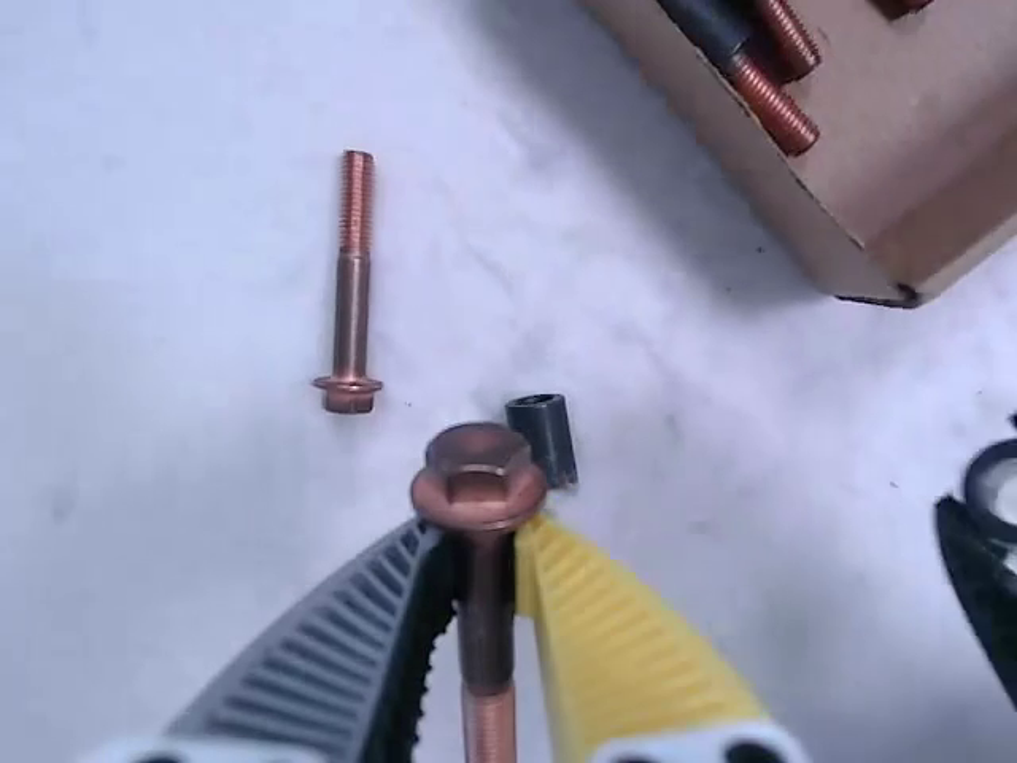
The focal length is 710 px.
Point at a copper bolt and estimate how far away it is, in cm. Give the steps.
Location: (351, 390)
Opposite edges: (348, 151), (348, 412)
Size in pixels = 412 - 151 = 261 px
True size ≈ 7.3 cm
Distance from the camera = focal length × true size / size in pixels = 710 × 7.3 / 261 = 19.9 cm
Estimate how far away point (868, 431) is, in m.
0.213
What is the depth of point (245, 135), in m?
0.206
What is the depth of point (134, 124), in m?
0.207
